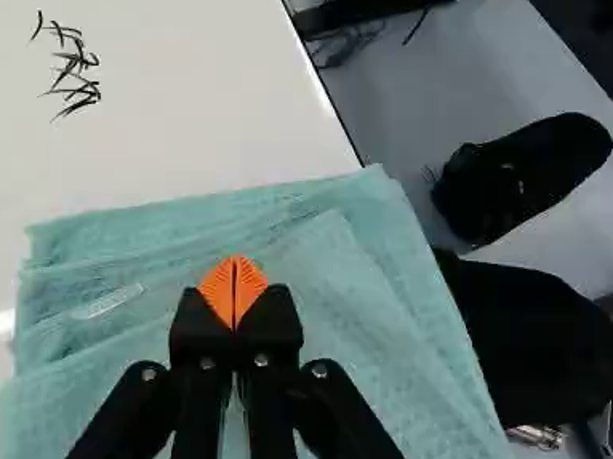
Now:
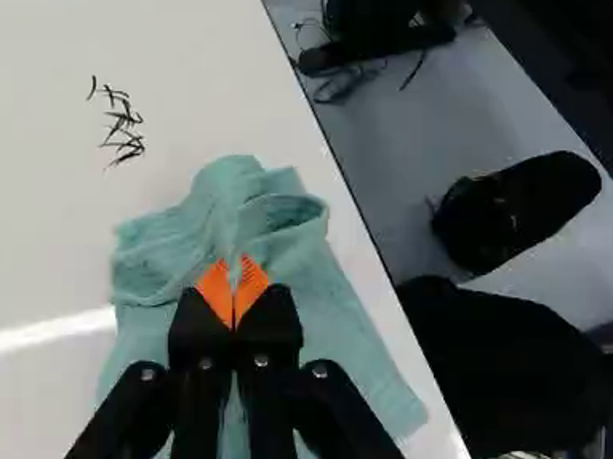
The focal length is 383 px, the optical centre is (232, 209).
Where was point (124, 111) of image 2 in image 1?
[76, 51]
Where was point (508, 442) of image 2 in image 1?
[511, 416]
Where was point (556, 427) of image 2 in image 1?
[563, 401]
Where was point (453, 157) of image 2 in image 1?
[455, 124]
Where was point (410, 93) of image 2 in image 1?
[411, 52]
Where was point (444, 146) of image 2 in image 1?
[445, 112]
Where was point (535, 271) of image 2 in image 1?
[539, 240]
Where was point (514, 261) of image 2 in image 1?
[515, 232]
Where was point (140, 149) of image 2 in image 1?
[95, 96]
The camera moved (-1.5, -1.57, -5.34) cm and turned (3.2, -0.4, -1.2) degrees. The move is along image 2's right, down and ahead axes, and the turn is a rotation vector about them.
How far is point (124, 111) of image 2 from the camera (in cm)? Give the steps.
In image 1: (76, 51)
Lens distortion: small
Corrected for the turn = (76, 51) rotated by (-3.2, 0.4, 1.2) degrees = (85, 73)
Shift in x = 85 - 124 = -39 px
Pixels from centre = 85 - 232 = -147 px
Depth = (focal length * move right - pixels from centre * move ahead) / shift = (383 * (-1.5) - (-147) * (-5.34)) / (-39) = (-574.5 - 784.98) / (-39) = -1359.48 / (-39) = 34.9 cm
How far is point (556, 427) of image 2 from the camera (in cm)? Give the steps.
In image 1: (563, 401)
Lens distortion: too large to triangulate
Depth by eye ≈ 69.1 cm
